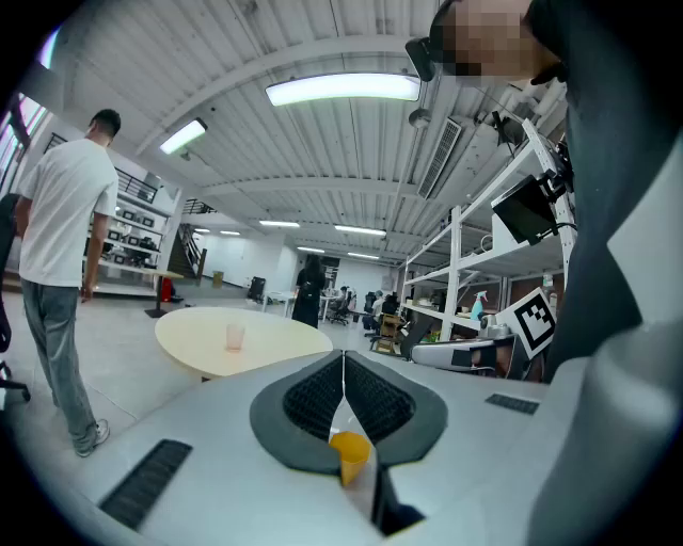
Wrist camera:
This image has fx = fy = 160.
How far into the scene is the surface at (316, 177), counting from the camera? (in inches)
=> approx. 104.2 inches
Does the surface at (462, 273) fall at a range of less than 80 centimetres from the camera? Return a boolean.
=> false
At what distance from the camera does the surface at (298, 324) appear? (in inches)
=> approx. 48.8 inches
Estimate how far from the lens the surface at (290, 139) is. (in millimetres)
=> approx. 1817 millimetres
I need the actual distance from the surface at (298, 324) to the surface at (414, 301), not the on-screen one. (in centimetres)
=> approx. 204.0 centimetres
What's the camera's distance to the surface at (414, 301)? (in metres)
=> approx. 2.542 metres
